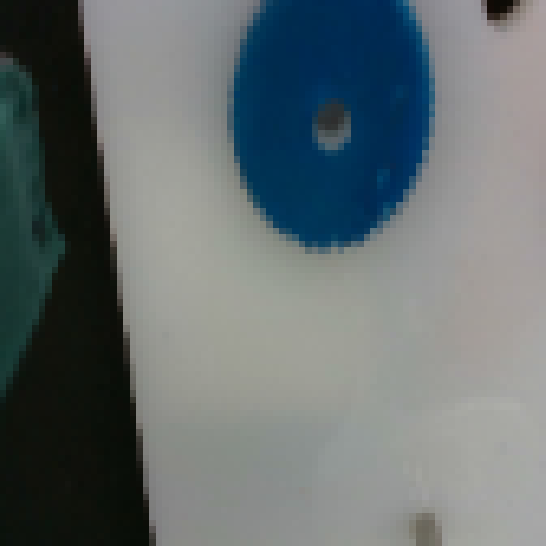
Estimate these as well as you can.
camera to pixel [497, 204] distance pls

272 millimeters

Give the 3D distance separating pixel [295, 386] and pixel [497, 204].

179 millimeters

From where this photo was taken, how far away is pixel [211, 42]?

266 millimeters

